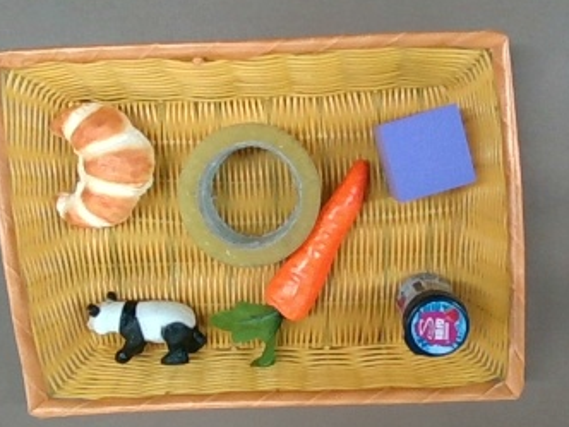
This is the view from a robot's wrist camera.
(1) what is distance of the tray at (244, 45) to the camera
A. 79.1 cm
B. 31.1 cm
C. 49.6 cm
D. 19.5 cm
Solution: C.
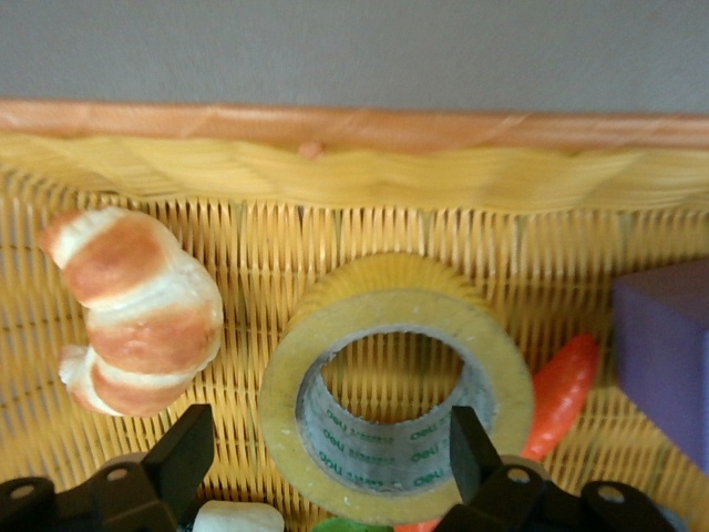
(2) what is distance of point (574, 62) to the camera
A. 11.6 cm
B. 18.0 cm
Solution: B.
